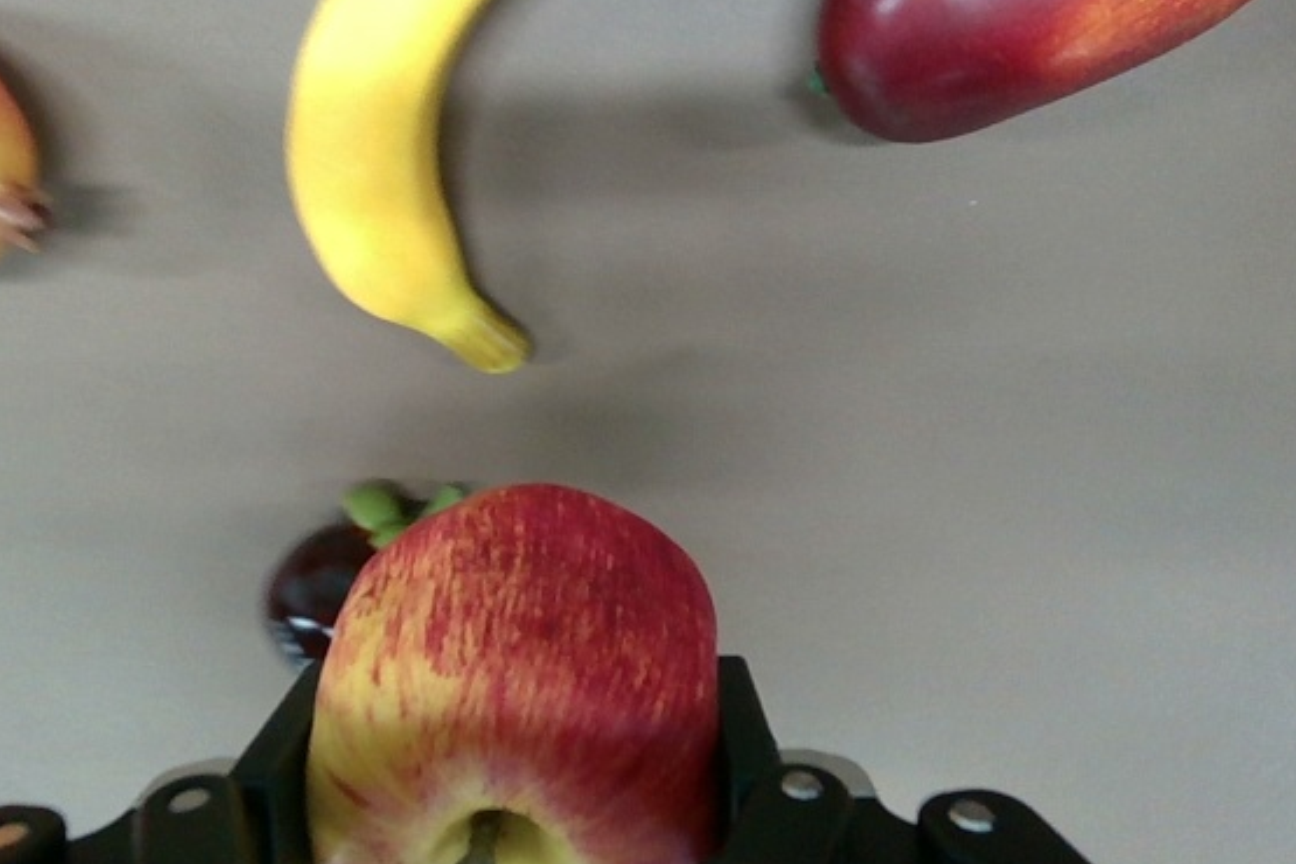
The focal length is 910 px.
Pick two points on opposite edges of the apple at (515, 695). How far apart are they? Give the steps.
Physical size: about 5.7 cm
Edge pixels: (318, 695), (715, 695)
Size in pixels = 715 - 318 = 397 px
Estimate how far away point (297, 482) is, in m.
0.318
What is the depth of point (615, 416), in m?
0.298
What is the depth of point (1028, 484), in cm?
29.9
